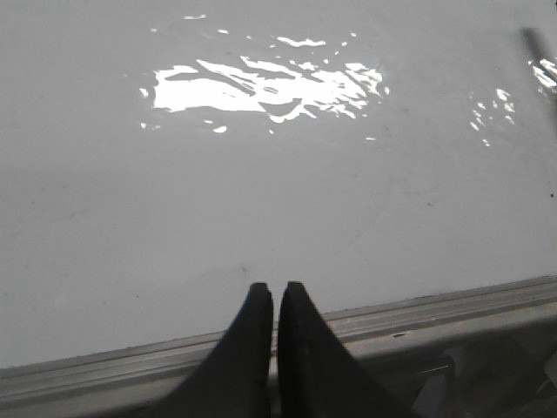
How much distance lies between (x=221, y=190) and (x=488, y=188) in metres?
0.13

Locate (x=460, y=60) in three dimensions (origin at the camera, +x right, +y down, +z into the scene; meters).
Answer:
(0.094, -0.068, 0.225)

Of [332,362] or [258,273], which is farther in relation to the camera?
[258,273]

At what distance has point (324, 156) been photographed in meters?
0.20

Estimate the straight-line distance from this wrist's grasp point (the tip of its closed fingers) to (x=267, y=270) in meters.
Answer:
0.06

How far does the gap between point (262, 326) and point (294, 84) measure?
134 mm

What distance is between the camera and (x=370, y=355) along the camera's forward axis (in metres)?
0.16

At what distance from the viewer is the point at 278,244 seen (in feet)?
0.58

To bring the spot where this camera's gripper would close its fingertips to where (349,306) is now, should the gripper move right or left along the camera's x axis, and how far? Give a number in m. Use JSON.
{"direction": "right", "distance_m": 0.029}

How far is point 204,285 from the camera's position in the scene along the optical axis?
163 mm

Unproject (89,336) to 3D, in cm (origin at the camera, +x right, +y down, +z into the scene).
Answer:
(-6.3, 4.8, 14.4)

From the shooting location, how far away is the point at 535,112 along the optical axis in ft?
0.75

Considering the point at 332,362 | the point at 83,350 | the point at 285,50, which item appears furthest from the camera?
the point at 285,50

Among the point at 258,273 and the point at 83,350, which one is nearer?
the point at 83,350

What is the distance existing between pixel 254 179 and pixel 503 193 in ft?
0.41

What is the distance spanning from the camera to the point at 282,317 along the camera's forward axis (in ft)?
0.32

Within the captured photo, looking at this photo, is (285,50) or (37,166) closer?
(37,166)

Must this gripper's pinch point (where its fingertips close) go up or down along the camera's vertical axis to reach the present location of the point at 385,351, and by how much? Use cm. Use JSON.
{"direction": "down", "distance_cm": 2.6}

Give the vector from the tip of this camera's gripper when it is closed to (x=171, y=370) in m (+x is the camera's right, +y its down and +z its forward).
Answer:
(-0.034, 0.024, 0.021)

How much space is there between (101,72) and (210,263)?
3.49 inches

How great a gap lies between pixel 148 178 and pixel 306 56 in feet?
0.31

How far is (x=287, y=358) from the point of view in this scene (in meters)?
0.09

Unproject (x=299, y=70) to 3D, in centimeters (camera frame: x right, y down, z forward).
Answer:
(1.0, -5.7, 20.2)

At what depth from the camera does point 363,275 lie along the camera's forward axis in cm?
18.1

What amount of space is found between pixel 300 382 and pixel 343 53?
0.571ft

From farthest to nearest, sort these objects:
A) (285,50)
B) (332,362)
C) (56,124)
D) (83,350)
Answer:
(285,50)
(56,124)
(83,350)
(332,362)

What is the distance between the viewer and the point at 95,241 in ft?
0.52
